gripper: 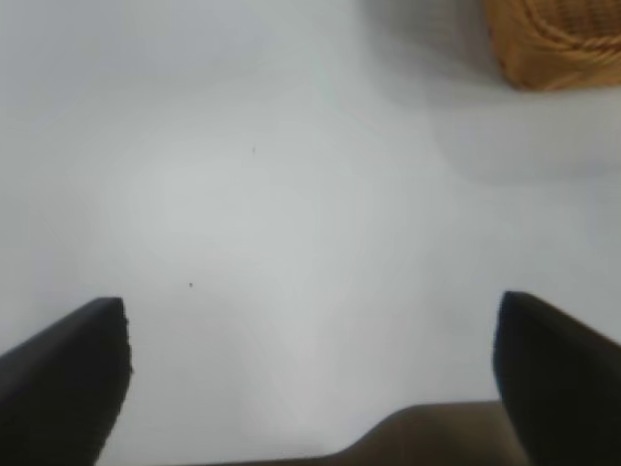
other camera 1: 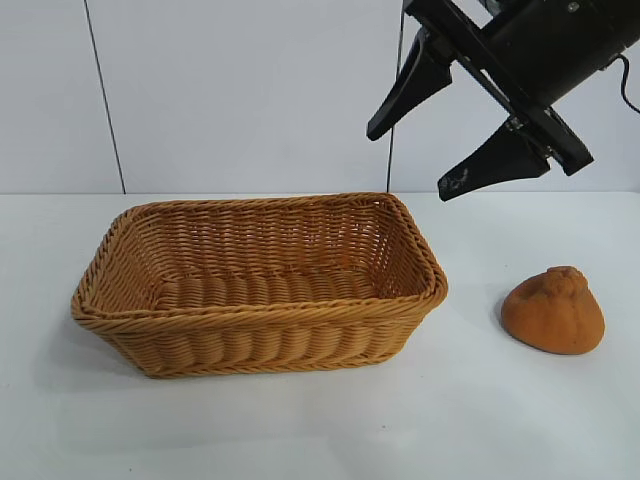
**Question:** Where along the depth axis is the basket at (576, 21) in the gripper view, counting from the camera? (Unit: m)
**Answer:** About 0.400 metres.

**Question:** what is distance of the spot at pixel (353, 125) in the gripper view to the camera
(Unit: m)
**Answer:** About 0.381 metres.

